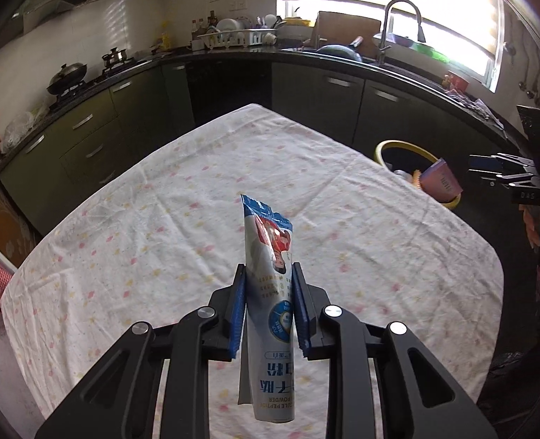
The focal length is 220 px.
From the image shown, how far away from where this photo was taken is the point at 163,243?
0.217 meters

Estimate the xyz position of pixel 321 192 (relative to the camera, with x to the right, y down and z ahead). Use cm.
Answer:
(6.5, -3.5, 26.9)

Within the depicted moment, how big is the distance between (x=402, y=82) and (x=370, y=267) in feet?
2.295

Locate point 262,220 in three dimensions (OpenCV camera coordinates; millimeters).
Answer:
(-4, 1, 113)

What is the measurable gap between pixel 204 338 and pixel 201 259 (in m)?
0.148

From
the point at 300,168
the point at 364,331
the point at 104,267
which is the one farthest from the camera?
the point at 300,168

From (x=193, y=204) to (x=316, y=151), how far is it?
0.205 metres

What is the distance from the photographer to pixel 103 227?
0.224 m

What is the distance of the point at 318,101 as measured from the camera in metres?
0.774

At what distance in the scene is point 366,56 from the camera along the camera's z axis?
83.9 centimetres

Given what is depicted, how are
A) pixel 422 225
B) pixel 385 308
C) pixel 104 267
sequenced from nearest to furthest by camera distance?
pixel 385 308, pixel 104 267, pixel 422 225

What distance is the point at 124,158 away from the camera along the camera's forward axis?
1182mm

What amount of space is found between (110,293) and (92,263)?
57mm

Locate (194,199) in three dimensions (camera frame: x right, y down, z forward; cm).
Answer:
(-9.5, -2.6, 25.9)

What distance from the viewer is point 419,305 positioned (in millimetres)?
169

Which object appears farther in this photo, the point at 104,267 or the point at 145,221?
the point at 145,221

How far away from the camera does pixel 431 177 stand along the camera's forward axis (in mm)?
362

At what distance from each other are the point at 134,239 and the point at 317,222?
21.4 centimetres

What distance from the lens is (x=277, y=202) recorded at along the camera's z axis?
0.838 ft

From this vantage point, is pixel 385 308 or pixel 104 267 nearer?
pixel 385 308

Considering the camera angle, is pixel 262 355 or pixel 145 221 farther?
pixel 145 221

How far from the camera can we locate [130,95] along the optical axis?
0.991 metres

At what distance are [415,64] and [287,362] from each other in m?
1.395
